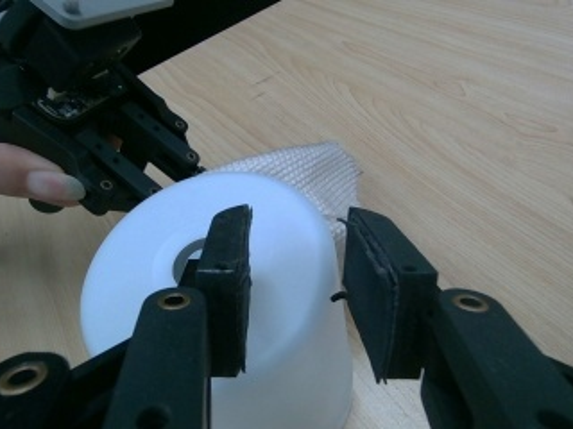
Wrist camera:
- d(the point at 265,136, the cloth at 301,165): 6.1 inches.
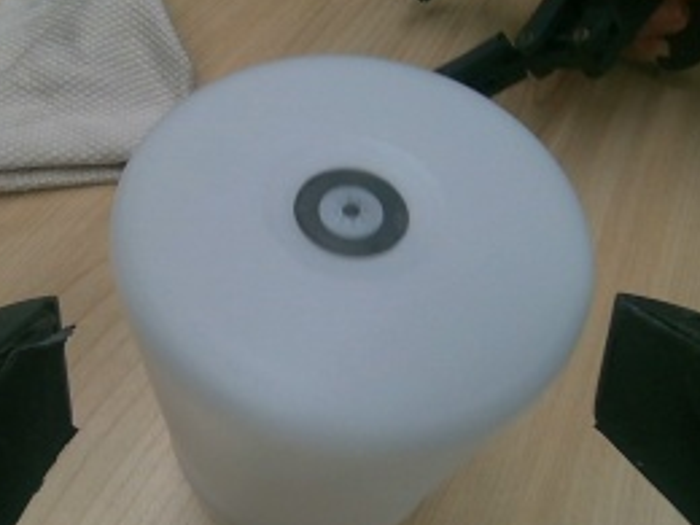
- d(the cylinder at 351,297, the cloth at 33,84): 8.9 inches.
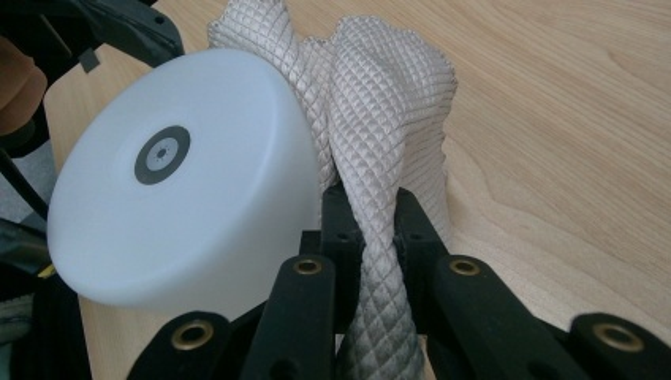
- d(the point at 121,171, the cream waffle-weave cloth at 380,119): 3.0 inches.
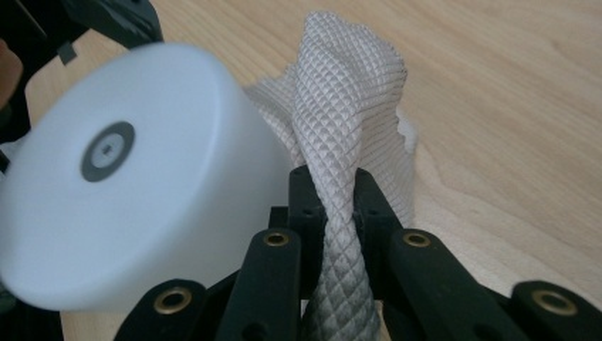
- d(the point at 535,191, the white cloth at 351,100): 4.9 inches.
